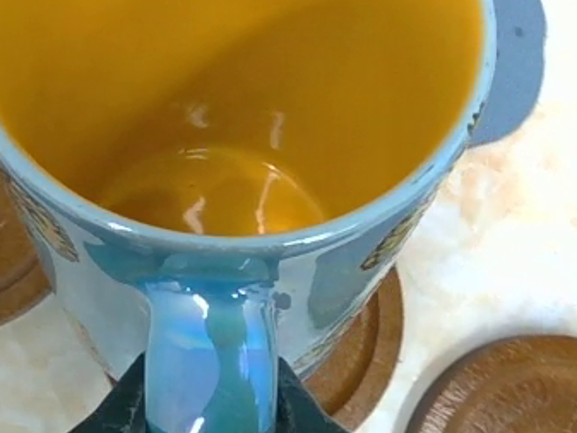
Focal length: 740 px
Report the depth value at the spot at pixel (550, 185). Measure in inches.
11.8
Tell me the distance between the spot at pixel (504, 360) and the spot at pixel (262, 237). Measure in inches.
7.9
Tell me the distance from the viewpoint to the spot at pixel (262, 237). Measure in inches.
3.8
Depth-wise, how much farther is the spot at pixel (504, 360) than the spot at pixel (96, 250)? Measure in inches.
6.7
Which object lies further away from the lens, the spot at pixel (178, 262) or the spot at pixel (31, 257)?
spot at pixel (31, 257)
How far is the spot at pixel (550, 185) to the spot at pixel (178, 262)? Measure in inches.
9.1
Guess how far the spot at pixel (415, 365) is from the lens. Measure in inches.
10.9
How much is the distance from the spot at pixel (31, 257) to the spot at pixel (96, 250)? Measure in inches.
6.1
